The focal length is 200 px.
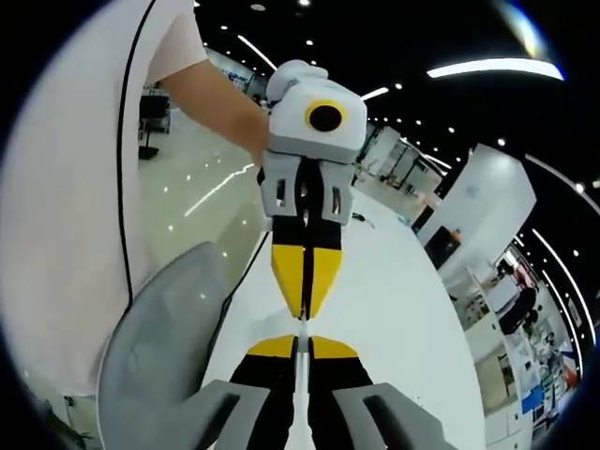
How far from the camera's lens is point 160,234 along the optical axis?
1668mm

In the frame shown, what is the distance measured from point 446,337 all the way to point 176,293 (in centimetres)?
103.8

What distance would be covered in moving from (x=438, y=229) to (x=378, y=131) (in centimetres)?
434.9

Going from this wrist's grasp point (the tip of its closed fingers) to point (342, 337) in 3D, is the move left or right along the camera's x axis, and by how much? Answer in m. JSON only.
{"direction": "right", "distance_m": 0.101}

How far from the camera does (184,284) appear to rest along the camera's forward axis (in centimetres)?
30.0

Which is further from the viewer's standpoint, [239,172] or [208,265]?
[239,172]

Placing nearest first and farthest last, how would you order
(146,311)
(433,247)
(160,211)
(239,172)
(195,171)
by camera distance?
(146,311) < (160,211) < (433,247) < (195,171) < (239,172)

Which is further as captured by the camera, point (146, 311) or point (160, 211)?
point (160, 211)

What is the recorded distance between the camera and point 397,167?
565.8 centimetres

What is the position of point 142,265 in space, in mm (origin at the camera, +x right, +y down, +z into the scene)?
(-255, 42, 240)

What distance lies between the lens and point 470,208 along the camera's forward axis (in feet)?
6.971

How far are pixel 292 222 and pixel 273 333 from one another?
347 millimetres

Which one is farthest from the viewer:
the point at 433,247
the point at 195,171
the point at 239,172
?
the point at 239,172

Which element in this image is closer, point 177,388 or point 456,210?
point 177,388

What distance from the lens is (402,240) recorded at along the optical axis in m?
1.262

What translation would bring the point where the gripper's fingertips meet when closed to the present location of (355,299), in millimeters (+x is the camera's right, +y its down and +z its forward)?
(171, 145, 494)

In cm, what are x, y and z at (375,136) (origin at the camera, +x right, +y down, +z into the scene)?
(242.8, -336.7, 551.1)

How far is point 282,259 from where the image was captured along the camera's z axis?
6.31 inches

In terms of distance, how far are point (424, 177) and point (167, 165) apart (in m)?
6.700

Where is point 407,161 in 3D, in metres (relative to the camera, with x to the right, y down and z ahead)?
(3.453, -2.529, 5.417)

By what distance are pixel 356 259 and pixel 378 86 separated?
4835 millimetres

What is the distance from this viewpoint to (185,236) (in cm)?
182.0

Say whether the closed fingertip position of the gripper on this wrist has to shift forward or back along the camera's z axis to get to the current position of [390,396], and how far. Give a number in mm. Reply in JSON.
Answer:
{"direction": "back", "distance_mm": 82}

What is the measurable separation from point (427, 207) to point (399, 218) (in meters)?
2.138

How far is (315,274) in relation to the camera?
163 mm

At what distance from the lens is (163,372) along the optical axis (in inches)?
8.10

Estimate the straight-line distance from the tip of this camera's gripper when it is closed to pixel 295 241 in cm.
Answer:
6.7
